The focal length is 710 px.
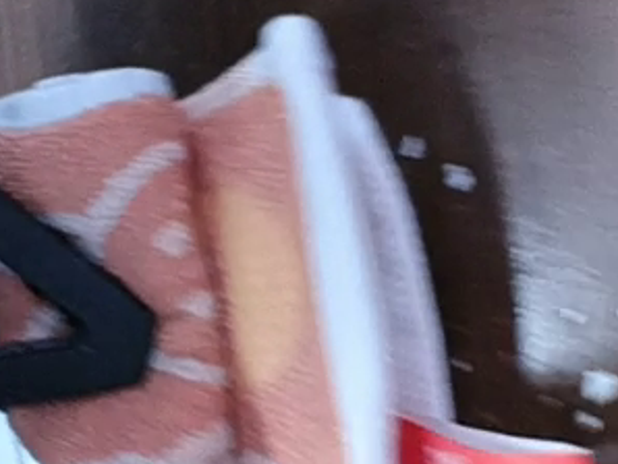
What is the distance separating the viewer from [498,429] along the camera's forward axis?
111 mm

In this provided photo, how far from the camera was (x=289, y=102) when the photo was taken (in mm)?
108

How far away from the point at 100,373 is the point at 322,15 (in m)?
0.075

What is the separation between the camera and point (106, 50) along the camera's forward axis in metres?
0.170

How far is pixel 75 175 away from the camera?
0.384 ft

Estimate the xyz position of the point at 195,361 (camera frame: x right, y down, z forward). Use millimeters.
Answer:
(-20, 23, 121)

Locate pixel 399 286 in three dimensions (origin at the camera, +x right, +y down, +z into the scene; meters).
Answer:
(0.013, 0.008, 0.103)

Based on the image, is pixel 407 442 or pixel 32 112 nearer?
pixel 407 442

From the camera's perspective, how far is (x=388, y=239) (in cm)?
10.4

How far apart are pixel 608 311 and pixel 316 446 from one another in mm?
50

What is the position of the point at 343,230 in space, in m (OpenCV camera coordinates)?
(0.005, 0.000, 0.102)

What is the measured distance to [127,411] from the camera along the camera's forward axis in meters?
0.117

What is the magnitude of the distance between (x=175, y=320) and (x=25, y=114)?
1.80 inches

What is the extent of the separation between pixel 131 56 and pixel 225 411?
90 mm

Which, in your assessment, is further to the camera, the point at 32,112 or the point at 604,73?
the point at 32,112

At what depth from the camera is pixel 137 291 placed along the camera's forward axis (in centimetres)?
11.9

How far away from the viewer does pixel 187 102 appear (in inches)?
5.10

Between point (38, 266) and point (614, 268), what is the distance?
9.1 cm

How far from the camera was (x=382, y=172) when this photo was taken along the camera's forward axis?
0.105 m

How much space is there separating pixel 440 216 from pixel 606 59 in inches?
1.48
